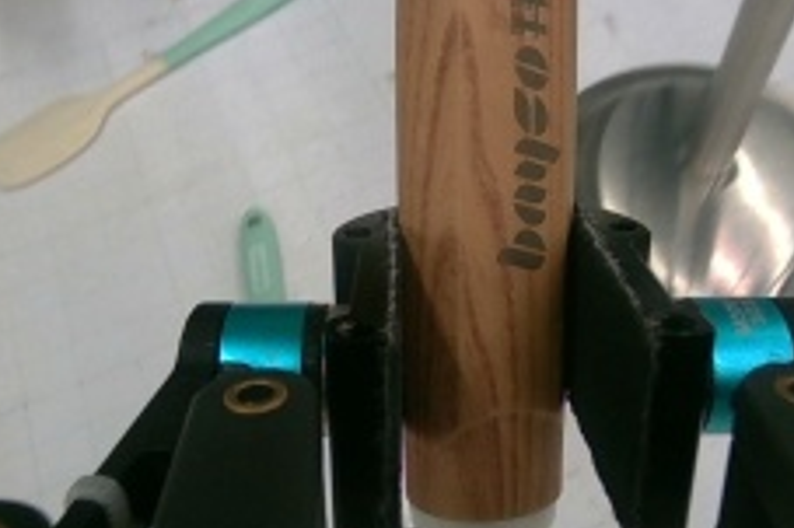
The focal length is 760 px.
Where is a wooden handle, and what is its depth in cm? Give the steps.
Location: (484, 26)
Endpoints: (400, 187), (571, 187)
Size in pixels = 571 - 400 = 171 px
True size ≈ 2.2 cm
Depth = focal length · true size / size in pixels = 760 · 2.2 / 171 = 9.8 cm
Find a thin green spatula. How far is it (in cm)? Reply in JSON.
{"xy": [26, 152], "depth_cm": 38.6}
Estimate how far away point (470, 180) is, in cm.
9.3
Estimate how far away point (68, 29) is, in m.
0.434
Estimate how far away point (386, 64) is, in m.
0.398
